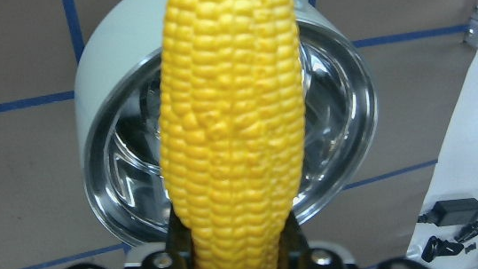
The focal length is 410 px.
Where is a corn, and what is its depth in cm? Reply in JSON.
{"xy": [232, 106], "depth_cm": 11.7}
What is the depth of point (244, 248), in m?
0.131
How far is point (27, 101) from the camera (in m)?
0.390
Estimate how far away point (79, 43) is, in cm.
37.3
